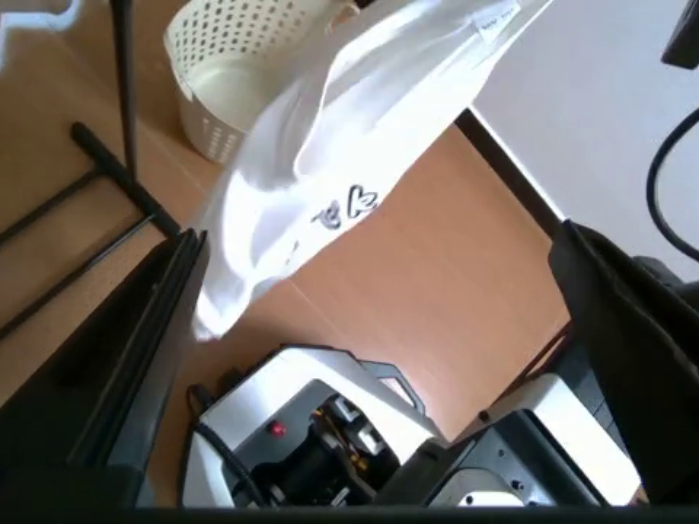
Input: Tell me which of the point at x=54, y=90 and the point at x=423, y=223 sits nearer to the lens.
Output: the point at x=54, y=90
Input: Check whether the distance from the camera to the point at x=262, y=63 is below 63 cm.
Output: no
Input: Give me the depth of the point at x=621, y=72.
Output: 121 cm
Input: I'd like to know which is nearer the camera: the point at x=5, y=299 or the point at x=551, y=35.
Output: the point at x=5, y=299
Input: Depth to the point at x=64, y=102, please.
Output: 120 cm
